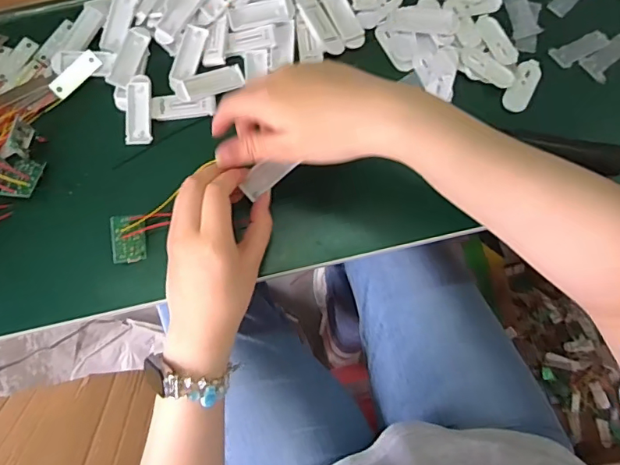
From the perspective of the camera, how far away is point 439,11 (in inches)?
16.77

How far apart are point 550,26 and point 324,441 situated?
1.521ft

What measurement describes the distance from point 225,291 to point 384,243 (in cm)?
13.5

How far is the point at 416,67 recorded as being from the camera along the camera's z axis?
42.0cm

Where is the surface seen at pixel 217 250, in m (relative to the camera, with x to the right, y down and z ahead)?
(-0.061, 0.011, 0.316)

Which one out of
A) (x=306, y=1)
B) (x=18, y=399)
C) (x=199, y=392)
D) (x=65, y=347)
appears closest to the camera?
(x=199, y=392)

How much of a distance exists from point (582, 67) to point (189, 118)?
0.335 metres

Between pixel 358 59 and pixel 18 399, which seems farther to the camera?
pixel 18 399

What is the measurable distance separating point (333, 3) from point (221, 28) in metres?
0.102

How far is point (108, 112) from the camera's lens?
1.293 feet

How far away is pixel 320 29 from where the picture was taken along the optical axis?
16.40 inches

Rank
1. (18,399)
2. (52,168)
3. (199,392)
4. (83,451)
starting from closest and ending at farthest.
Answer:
(199,392) < (52,168) < (83,451) < (18,399)

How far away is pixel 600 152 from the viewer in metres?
0.408

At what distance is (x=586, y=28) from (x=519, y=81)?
0.266 feet

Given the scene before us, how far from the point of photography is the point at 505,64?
424mm

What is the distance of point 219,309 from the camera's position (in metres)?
0.334

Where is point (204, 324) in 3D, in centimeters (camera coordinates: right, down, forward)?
(-7.4, 6.3, 33.4)

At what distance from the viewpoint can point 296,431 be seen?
1.803ft

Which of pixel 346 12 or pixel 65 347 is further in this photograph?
pixel 65 347

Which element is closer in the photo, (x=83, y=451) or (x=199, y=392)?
(x=199, y=392)

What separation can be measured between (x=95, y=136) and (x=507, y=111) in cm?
34.5

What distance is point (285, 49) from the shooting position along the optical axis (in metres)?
0.412

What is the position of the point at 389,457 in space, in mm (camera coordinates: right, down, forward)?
(77, 223, 504)
